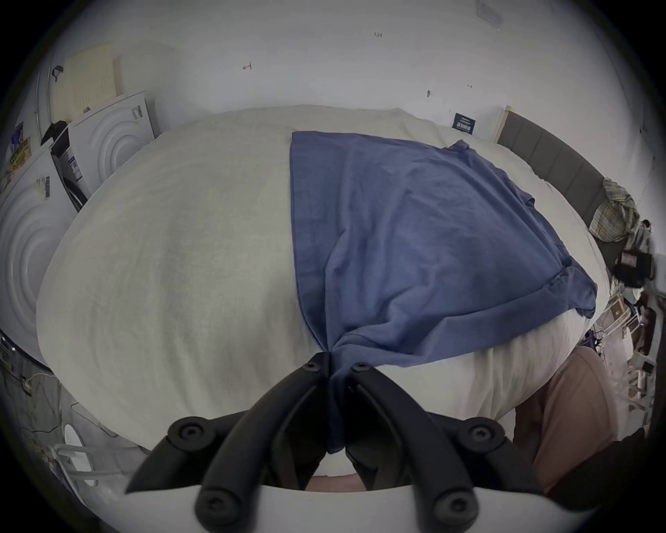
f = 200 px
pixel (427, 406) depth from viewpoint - 12.1 centimeters
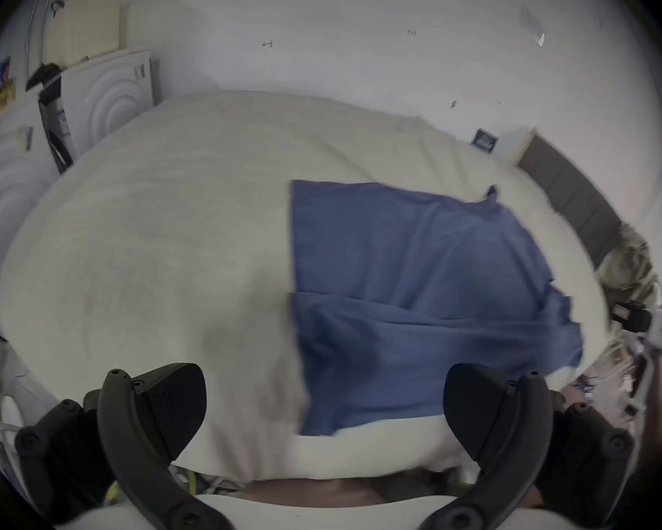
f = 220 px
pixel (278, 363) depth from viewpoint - 19.1 centimeters
